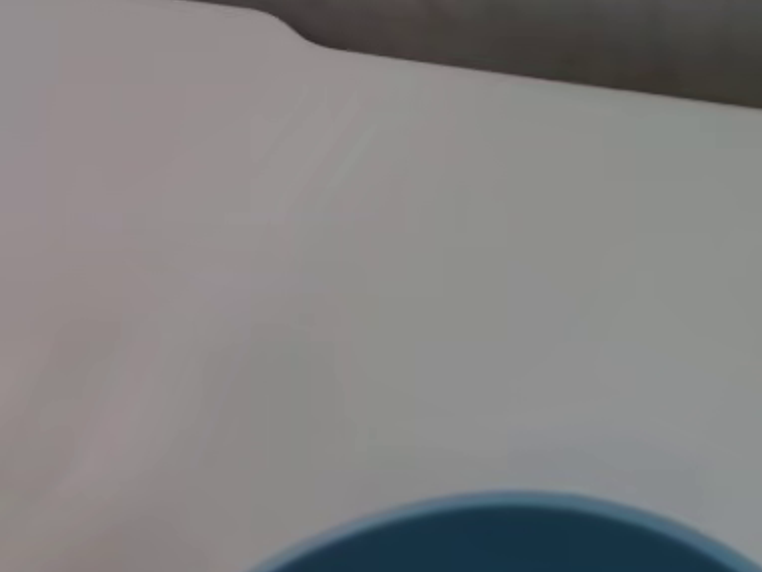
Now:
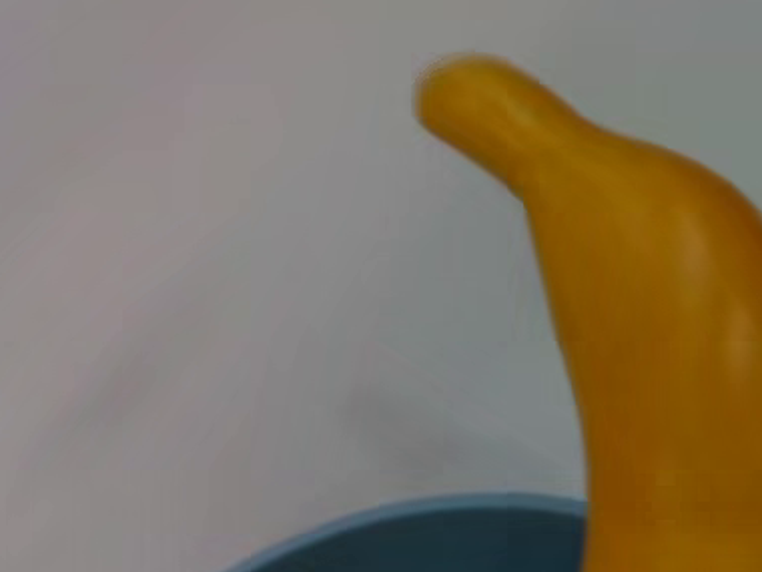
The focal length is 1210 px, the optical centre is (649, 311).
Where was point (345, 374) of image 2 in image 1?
[88, 519]
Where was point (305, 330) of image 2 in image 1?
[53, 481]
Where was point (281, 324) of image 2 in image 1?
[30, 476]
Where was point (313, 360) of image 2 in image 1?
[58, 507]
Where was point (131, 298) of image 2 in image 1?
out of view
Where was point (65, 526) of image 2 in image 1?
out of view
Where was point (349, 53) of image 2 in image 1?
[121, 239]
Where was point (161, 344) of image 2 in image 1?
out of view
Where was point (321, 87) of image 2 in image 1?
[91, 268]
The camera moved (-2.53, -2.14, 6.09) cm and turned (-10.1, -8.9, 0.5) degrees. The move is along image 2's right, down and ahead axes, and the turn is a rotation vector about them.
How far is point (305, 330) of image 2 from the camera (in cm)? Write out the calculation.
Match in image 1: (53, 481)
Lens distortion: too large to triangulate
Depth ≈ 35.3 cm
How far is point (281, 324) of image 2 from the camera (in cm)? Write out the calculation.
Match in image 1: (30, 476)
Lens distortion: too large to triangulate
Depth ≈ 35.6 cm
